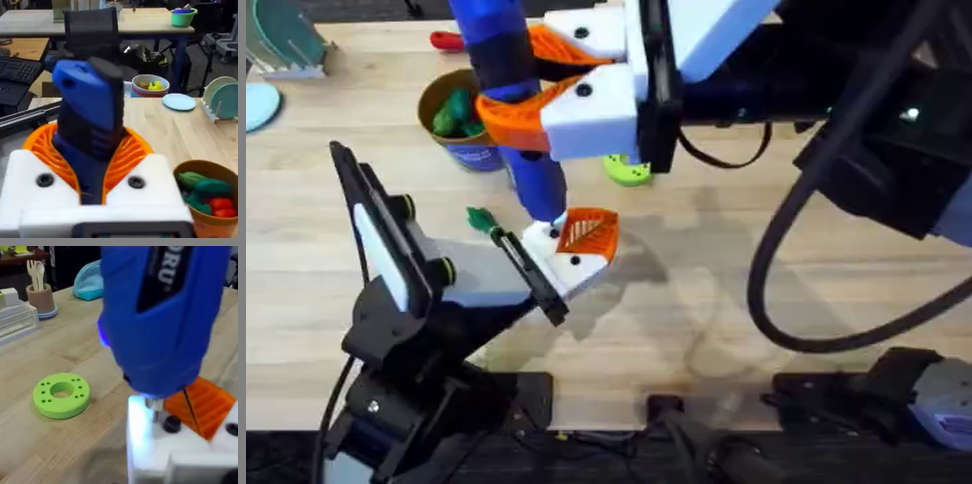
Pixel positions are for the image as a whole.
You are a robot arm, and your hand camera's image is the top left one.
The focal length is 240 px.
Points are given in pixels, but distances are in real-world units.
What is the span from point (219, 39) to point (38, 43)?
3310 mm

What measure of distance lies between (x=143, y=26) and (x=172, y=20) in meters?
0.267

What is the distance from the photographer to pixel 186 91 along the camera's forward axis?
269.0 centimetres

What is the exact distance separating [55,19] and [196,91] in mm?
1756

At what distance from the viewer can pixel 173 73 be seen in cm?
234.3

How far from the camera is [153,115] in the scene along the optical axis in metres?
0.840

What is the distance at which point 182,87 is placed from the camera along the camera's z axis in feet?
8.667

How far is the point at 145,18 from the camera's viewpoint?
2.550m

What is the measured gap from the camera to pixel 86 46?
1.994m

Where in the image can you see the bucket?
(213, 191)

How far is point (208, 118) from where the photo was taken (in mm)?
841

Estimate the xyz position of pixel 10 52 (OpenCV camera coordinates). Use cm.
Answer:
(-73.1, -45.2, 155.5)

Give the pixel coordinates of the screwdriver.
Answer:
[88,113]

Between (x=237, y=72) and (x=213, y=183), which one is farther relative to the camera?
(x=237, y=72)

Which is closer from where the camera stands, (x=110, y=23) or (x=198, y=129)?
(x=198, y=129)

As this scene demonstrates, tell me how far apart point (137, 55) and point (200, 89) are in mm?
740

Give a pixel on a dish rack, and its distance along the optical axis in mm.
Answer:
[215, 117], 811 mm

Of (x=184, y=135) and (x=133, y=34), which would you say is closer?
(x=184, y=135)

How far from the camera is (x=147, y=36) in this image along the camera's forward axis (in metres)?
2.197

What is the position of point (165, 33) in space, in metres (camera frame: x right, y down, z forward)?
(0.406, -0.760, 2.202)
